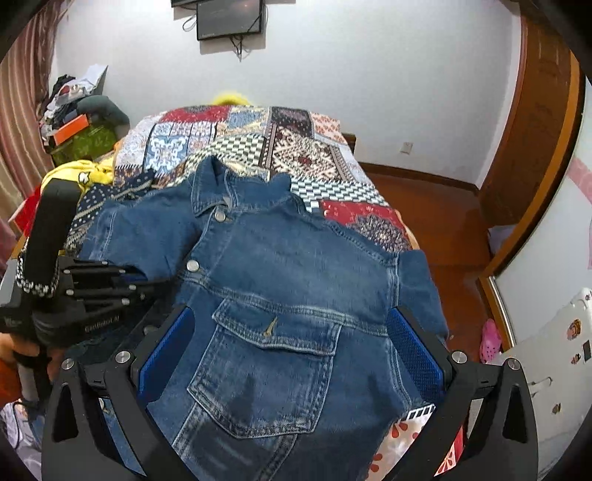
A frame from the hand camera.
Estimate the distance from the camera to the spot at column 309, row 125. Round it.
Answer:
26 in.
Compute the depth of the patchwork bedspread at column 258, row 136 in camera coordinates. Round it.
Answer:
21 in.
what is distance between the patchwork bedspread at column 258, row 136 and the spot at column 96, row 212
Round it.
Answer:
18 in.
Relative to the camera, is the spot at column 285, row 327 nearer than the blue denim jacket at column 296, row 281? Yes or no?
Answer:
Yes.
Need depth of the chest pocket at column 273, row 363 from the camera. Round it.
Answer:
8 in.
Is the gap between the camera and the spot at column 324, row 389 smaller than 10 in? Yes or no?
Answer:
Yes.
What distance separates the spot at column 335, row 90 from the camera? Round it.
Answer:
46 in.
